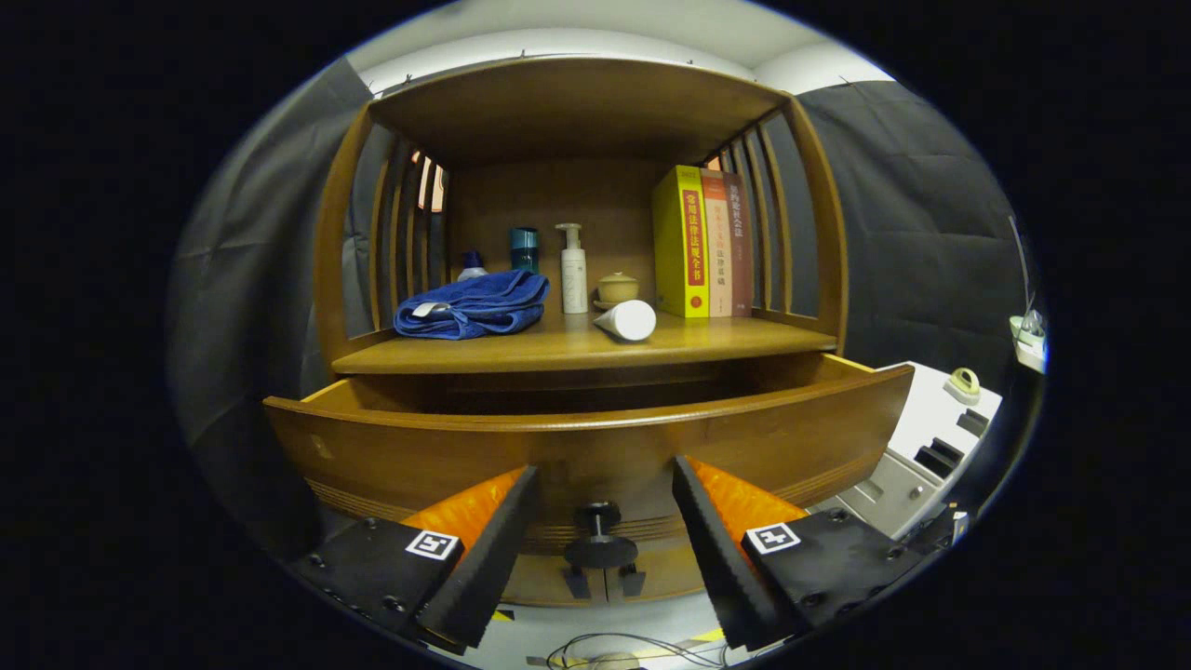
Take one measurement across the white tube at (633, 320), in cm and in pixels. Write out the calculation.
Real size: about 4.7 cm
Edge pixels: (610, 309), (653, 330)
Size in the image = sqrt((653 - 610)^2 + (330 - 309)^2) = 48 px
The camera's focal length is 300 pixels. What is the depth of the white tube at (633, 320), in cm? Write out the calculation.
Depth = focal length * real size / size in the image = 300 * 4.7 / 48 = 29.4 cm
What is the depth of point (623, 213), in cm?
57.7
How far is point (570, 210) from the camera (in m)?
0.56
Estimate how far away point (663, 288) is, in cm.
55.2
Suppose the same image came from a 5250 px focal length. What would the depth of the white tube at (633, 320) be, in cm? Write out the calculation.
Depth = focal length * real size / size in the image = 5250 * 4.7 / 48 = 514.1 cm
